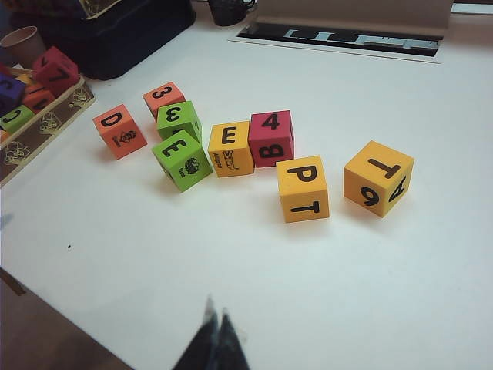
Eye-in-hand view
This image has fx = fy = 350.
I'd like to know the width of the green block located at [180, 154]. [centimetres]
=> 5.4 centimetres.
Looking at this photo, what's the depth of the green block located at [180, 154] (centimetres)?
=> 43.9 centimetres.
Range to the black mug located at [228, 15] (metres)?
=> 0.744 metres.
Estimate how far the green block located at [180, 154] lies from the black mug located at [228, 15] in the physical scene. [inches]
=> 17.5 inches.
